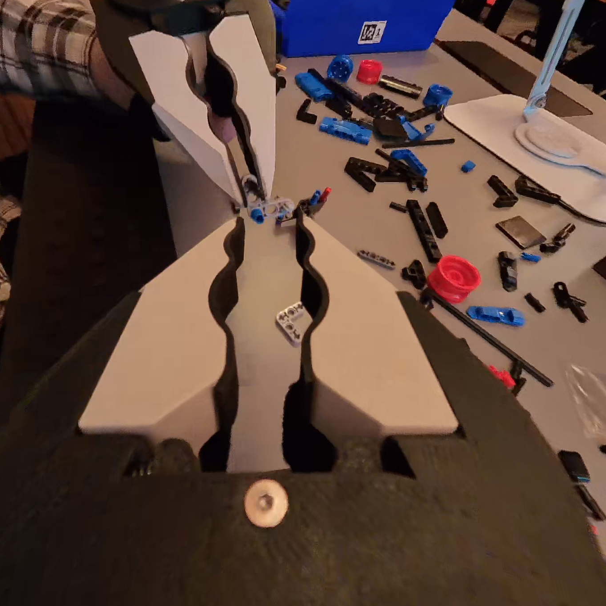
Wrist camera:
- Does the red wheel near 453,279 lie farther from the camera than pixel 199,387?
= Yes
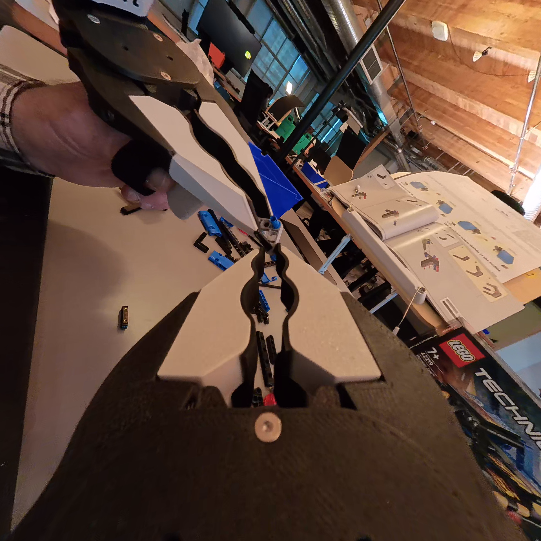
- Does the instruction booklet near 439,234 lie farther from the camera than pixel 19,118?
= Yes
